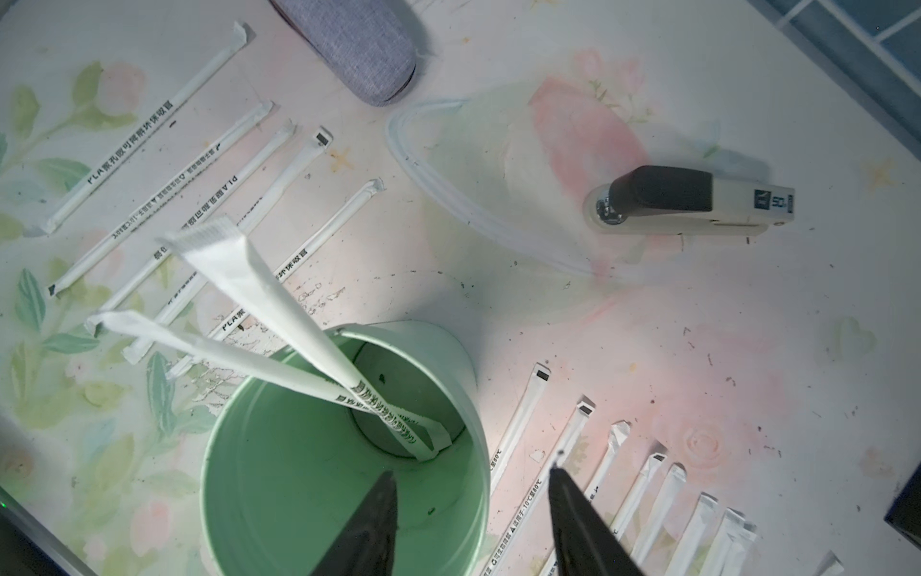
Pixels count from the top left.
Input: Relative to the claw's center line in the wrist camera, how far up or down is the stapler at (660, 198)?
(A) 5 cm down
(B) 5 cm up
Output: (B) 5 cm up
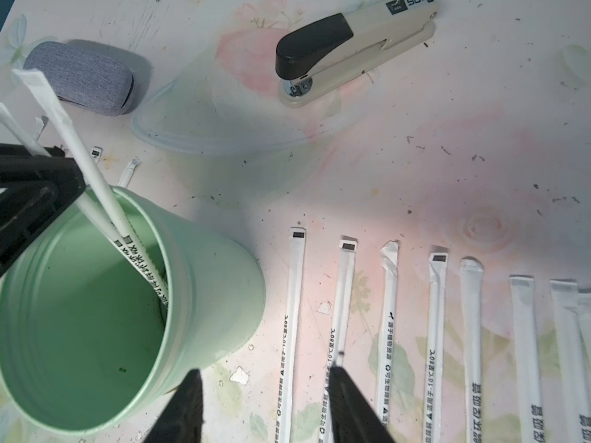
Input: Relative to the claw's center line in the wrist camera, how far up or down is the stapler?
(A) 9 cm up
(B) 9 cm down
Output: (A) 9 cm up
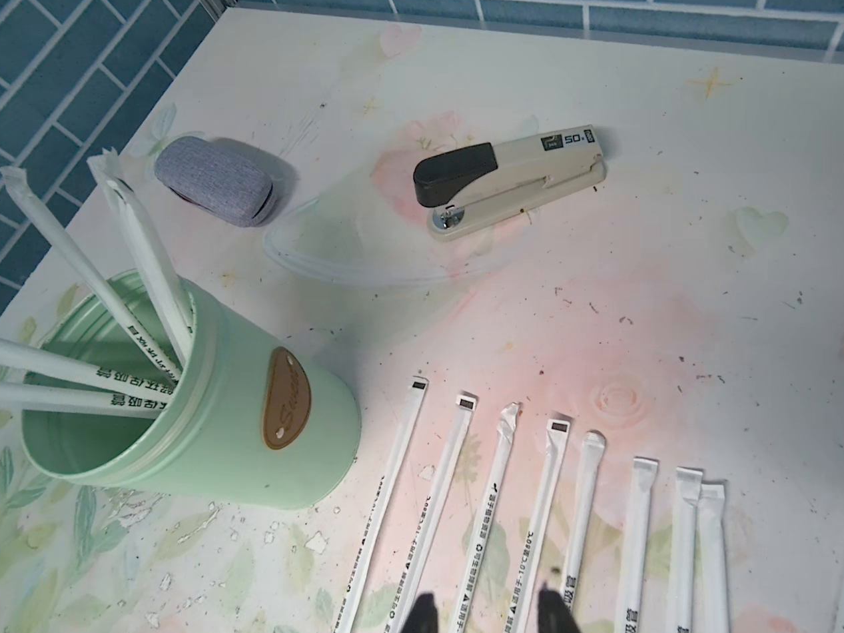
Input: Relative to the claw's center line in the wrist camera, how far up or down is the stapler at (476, 184)?
(A) 4 cm down
(B) 4 cm up
Output: (B) 4 cm up
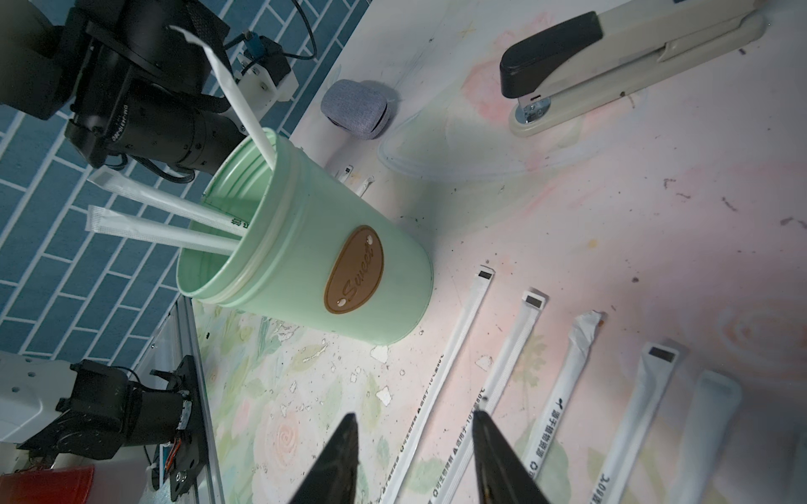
Input: Relative to the claw's center line in the wrist camera, how far up or down is the grey pouch?
(A) 9 cm down
(B) 9 cm up
Output: (B) 9 cm up
